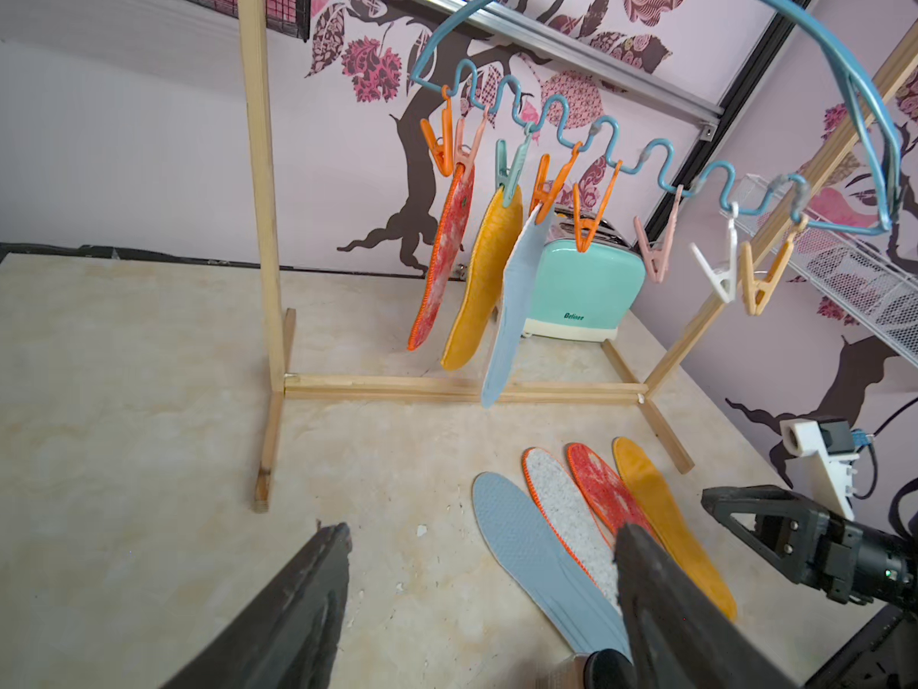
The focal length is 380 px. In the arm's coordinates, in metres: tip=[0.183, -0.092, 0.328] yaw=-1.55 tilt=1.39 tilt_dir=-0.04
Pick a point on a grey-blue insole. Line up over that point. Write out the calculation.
Grey-blue insole: at (513, 316)
Where the gripper would land: below the picture
Gap right in the picture ≈ 0.087 m
Gap up in the picture ≈ 0.305 m
Picture right, in the arm's axes = (cos(yaw), sin(yaw)) = (cos(-1.55), sin(-1.55)) = (0.021, -1.000)
Picture up, in the arm's axes = (-sin(yaw), cos(yaw)) = (1.000, 0.021)
Move = gap right * picture right + gap up * picture up = 0.087 * (0.021, -1.000) + 0.305 * (1.000, 0.021) = (0.307, -0.081) m
Goal = tip + move = (0.183, -0.092) + (0.307, -0.081) = (0.490, -0.173) m
Distance to move = sqrt(0.307^2 + (-0.081)^2) = 0.318 m
Lined up before moving (within 0.02 m)? 0.318 >= 0.02, so no
